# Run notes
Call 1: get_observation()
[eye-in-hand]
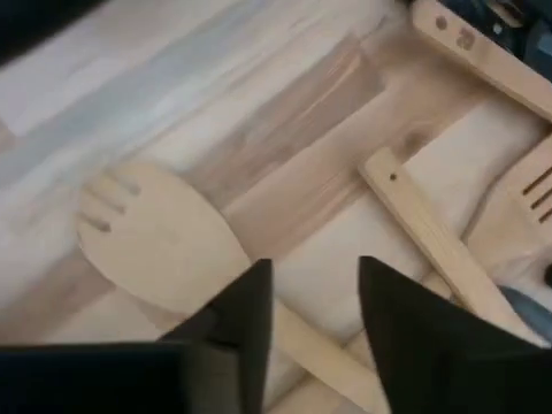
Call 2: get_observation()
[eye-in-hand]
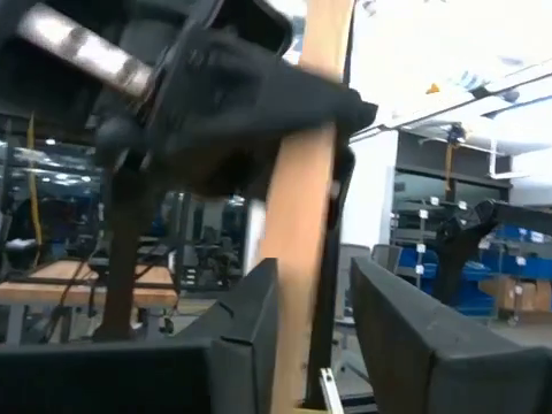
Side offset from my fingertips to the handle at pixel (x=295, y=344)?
0.7 cm left

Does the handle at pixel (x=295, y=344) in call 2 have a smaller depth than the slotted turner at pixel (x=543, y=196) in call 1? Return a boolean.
true

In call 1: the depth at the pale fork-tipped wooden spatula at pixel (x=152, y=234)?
19.3 cm

